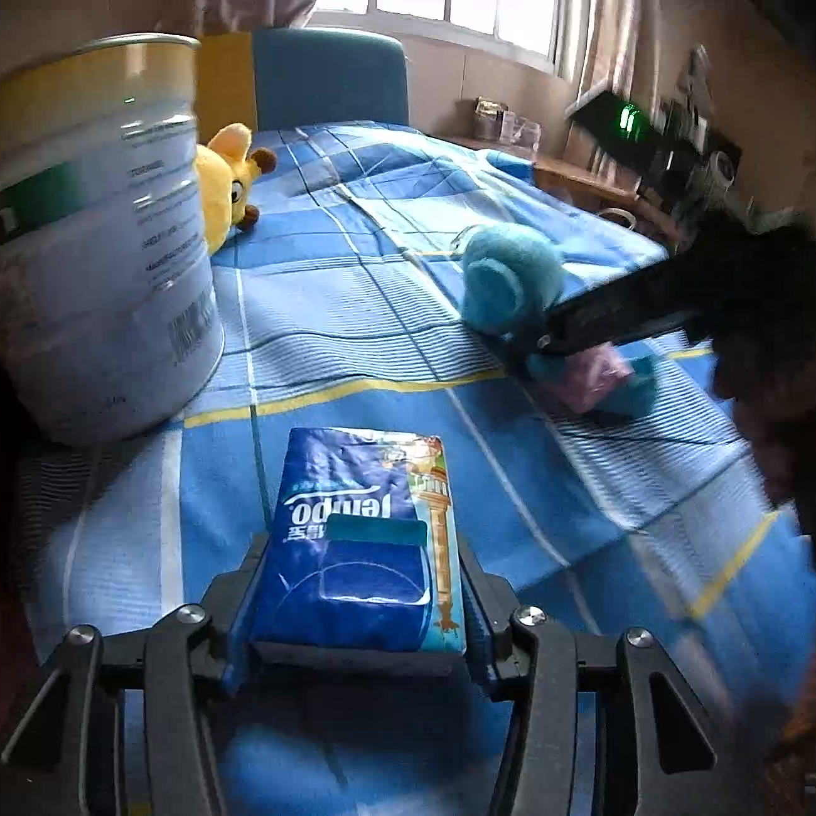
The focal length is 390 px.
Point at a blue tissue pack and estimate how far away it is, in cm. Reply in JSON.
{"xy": [361, 570], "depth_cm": 8.7}
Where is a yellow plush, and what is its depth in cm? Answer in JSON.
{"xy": [225, 168], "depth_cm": 20.6}
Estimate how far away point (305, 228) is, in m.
0.313
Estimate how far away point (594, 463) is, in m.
0.159
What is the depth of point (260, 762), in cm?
7.7
